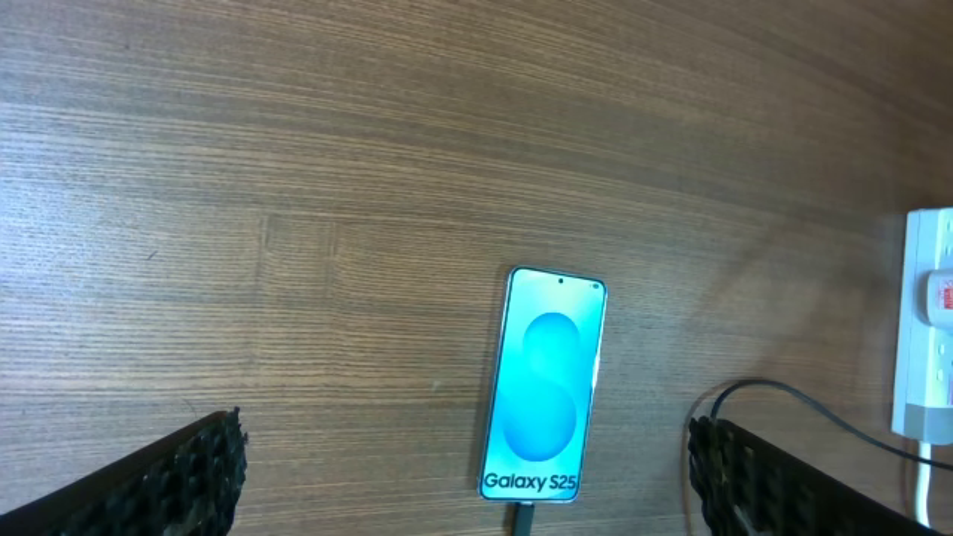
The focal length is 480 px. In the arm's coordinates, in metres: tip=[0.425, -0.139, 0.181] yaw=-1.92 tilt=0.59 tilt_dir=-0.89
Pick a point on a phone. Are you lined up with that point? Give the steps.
Phone: pixel (554, 310)
Spot straight below the gripper: (366, 338)
Gap right in the image ≈ 0.117 m
Gap up in the image ≈ 0.016 m
Image right, in the arm's axes = (cos(yaw), sin(yaw)) = (cos(-1.92), sin(-1.92)) = (-0.342, -0.940)
Image up, in the arm's axes = (-sin(yaw), cos(yaw)) = (0.940, -0.342)
Move = gap right × image right + gap up × image up = 0.117 × (-0.342, -0.940) + 0.016 × (0.940, -0.342) = (-0.025, -0.115) m
New position = tip + move = (0.425, -0.139) + (-0.025, -0.115) = (0.400, -0.254) m
Length of the move = √((-0.025)² + (-0.115)²) = 0.118 m
Lined up (within 0.02 m)? 0.118 ≥ 0.02, so no
